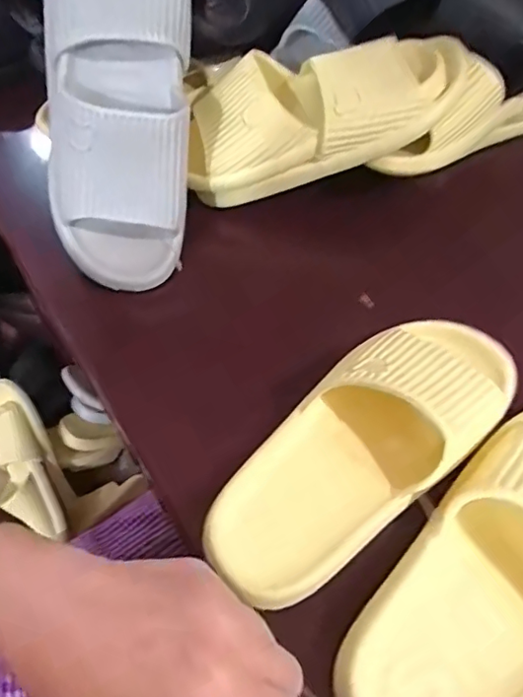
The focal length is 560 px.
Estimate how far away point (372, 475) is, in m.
0.341
